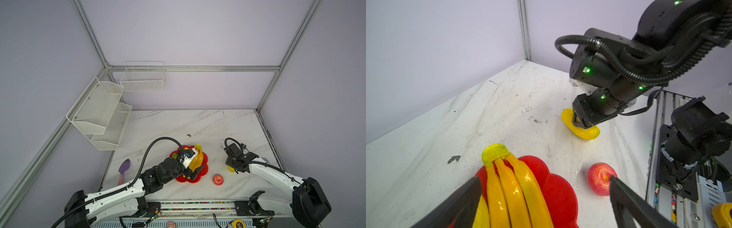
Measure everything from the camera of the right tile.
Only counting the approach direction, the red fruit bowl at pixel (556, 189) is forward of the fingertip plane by 0.10 metres.
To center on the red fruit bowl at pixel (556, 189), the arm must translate right.
